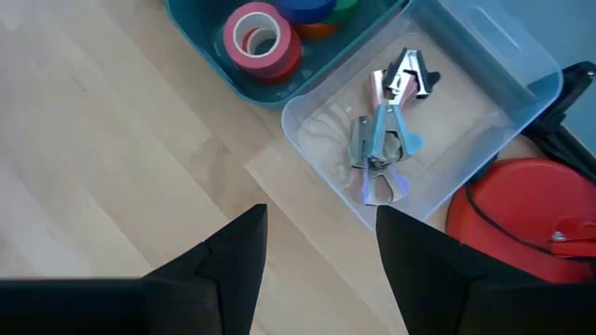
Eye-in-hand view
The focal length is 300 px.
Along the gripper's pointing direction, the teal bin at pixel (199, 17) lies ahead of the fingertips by 0.228 m.
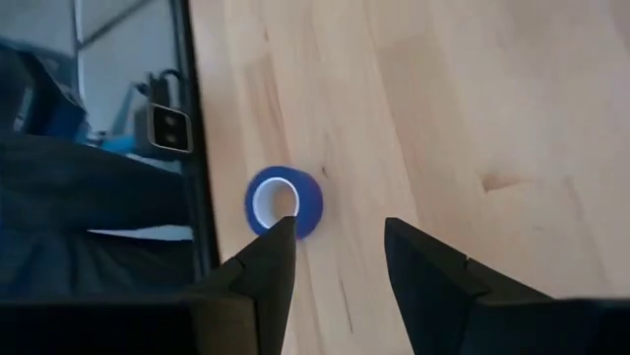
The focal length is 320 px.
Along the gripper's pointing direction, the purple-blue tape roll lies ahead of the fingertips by 0.146 m.
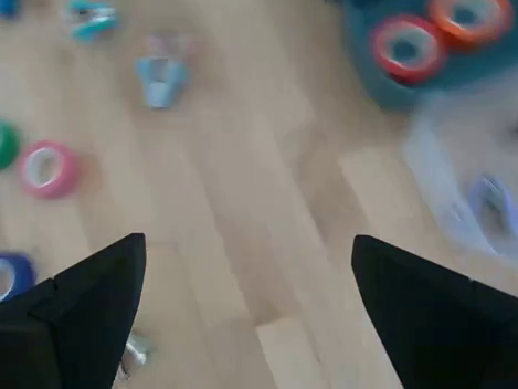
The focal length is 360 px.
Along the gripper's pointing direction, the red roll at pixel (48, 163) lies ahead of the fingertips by 0.291 m.
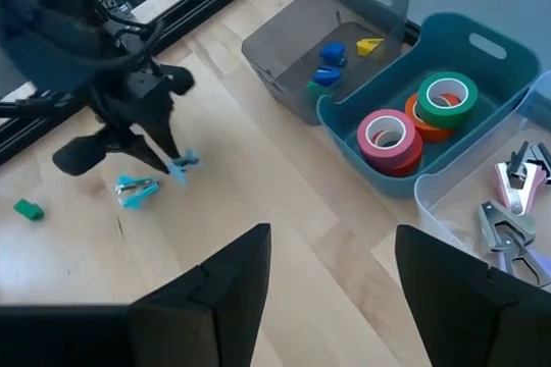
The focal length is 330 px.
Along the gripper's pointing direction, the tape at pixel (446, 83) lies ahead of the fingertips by 0.292 m.
